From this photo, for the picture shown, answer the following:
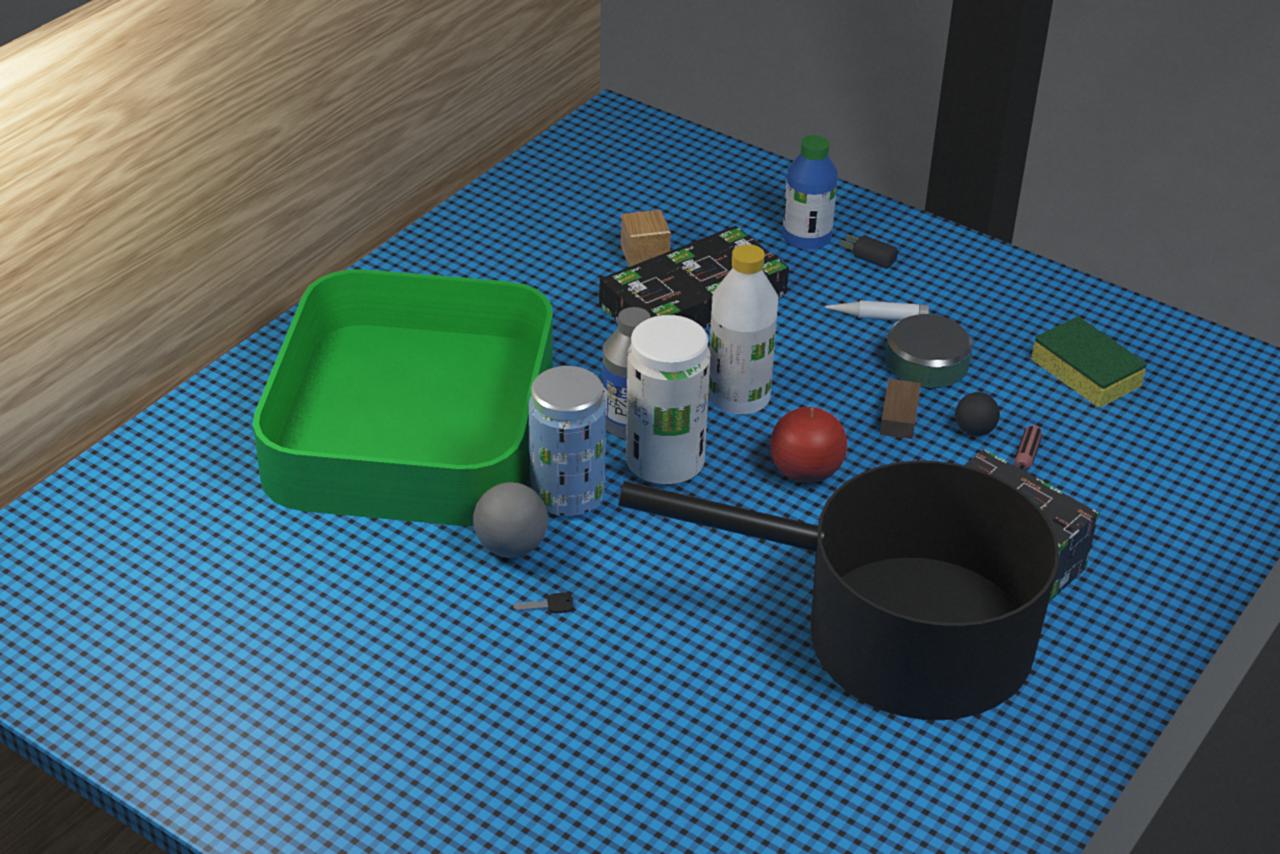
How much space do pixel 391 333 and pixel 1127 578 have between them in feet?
2.524

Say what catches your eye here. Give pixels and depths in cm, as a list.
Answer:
- can [928,350]: 199.2 cm
- sponge [1088,361]: 199.2 cm

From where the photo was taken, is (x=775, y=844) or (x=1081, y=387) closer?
(x=775, y=844)

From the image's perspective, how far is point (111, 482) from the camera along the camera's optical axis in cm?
186.9

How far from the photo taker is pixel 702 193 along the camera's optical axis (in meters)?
2.263

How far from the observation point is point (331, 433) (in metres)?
1.925

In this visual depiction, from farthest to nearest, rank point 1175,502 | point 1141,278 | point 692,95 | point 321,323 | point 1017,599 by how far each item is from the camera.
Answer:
point 692,95, point 1141,278, point 321,323, point 1175,502, point 1017,599

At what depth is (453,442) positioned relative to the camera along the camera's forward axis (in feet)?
6.294

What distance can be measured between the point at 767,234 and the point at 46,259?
79.0cm

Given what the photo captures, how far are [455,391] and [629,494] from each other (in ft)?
1.224

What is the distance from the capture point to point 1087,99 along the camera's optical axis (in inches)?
167.92

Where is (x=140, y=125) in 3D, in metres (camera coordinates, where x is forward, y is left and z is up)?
(1.819, 0.453, 0.273)

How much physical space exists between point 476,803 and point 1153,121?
119.20 inches

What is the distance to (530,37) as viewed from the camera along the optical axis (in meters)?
2.289

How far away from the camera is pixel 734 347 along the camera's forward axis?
6.279ft

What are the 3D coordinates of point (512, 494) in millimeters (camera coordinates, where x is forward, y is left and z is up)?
(1768, 112, -59)

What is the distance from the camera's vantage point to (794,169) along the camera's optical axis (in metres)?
2.139

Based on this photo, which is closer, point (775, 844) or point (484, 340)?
point (775, 844)
